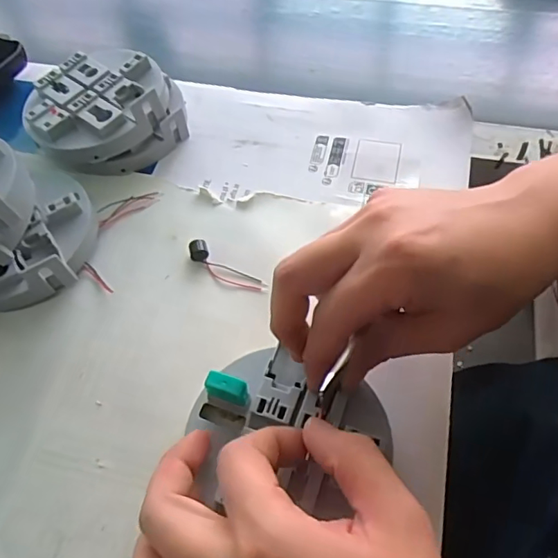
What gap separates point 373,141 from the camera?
15.35 inches

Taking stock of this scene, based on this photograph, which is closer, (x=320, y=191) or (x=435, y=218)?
(x=435, y=218)

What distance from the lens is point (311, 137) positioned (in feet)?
1.30

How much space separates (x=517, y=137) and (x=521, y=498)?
0.26 meters

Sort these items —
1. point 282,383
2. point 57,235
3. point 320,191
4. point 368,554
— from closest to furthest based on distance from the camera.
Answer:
point 368,554 → point 282,383 → point 57,235 → point 320,191

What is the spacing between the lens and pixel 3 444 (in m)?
0.28

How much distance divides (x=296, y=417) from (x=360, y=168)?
0.19m

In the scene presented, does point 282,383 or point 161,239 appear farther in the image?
point 161,239

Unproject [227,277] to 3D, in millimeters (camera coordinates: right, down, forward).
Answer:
(-33, -1, 333)

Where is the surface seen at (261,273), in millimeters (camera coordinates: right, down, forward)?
(-11, -3, 332)

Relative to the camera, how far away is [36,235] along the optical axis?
0.33 meters

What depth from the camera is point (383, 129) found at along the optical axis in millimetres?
395

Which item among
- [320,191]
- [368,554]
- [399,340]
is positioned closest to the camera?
[368,554]

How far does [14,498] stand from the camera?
268 millimetres

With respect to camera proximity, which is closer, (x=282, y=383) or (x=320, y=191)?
(x=282, y=383)

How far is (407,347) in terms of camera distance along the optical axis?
0.25m

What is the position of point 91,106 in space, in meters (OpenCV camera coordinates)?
(-0.131, -0.120, 0.364)

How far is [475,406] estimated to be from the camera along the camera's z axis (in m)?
0.40

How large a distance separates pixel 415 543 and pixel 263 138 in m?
0.29

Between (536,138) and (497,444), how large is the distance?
22.6cm

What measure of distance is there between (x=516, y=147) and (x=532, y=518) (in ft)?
0.85

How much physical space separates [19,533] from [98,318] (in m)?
0.12

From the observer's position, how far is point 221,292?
0.33m
